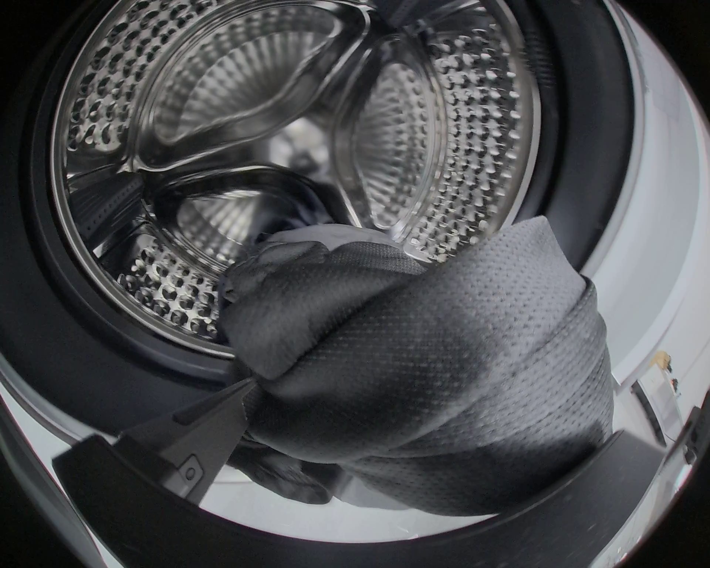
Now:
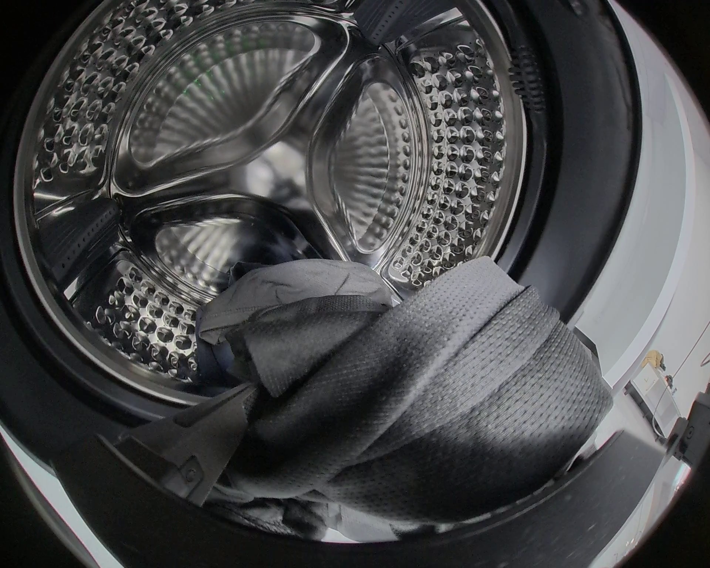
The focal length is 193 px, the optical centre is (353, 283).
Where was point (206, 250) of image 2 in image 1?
[227, 224]
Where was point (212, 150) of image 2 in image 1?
[233, 126]
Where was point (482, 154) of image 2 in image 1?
[498, 132]
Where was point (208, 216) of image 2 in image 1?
[230, 188]
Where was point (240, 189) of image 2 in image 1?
[262, 161]
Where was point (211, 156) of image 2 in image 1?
[232, 132]
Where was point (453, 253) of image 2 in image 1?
[471, 228]
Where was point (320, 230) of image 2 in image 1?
[340, 204]
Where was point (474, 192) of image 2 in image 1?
[490, 169]
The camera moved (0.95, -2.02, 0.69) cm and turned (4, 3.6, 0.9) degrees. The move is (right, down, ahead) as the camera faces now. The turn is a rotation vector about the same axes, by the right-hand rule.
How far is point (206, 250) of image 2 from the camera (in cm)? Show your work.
Match in image 1: (227, 224)
Lens distortion: too large to triangulate
Estimated depth: about 25.5 cm
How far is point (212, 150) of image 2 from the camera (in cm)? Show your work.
Match in image 1: (233, 126)
Lens distortion: too large to triangulate
Estimated depth: about 17.0 cm
